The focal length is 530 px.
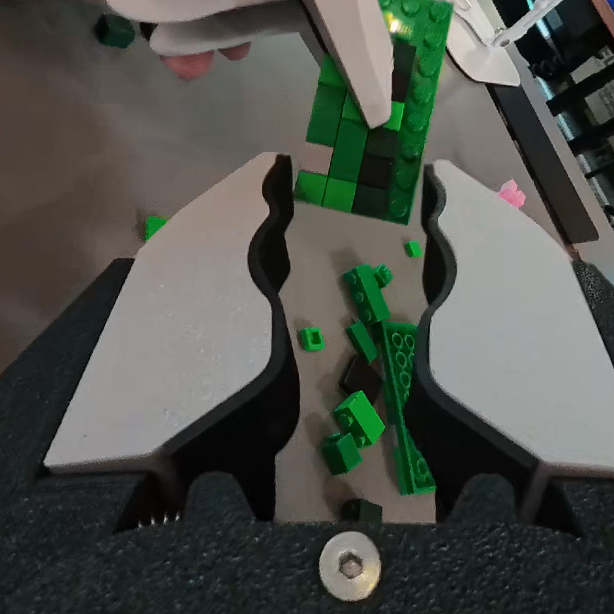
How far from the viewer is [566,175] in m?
0.505

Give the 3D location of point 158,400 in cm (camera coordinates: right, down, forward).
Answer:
(-1.9, 1.1, 7.4)

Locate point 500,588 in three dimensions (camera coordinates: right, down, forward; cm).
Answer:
(1.8, 2.5, 5.3)

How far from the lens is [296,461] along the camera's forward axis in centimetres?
18.2

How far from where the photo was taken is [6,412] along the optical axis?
7.5 cm

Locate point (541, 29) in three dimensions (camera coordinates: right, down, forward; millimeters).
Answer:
(1057, -1252, 2068)

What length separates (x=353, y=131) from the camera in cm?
13.3

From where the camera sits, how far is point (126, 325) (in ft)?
0.276

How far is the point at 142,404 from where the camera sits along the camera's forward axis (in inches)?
2.92

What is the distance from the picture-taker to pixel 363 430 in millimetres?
194

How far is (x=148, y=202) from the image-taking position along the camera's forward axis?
0.573 feet

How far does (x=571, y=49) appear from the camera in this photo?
1.693 m
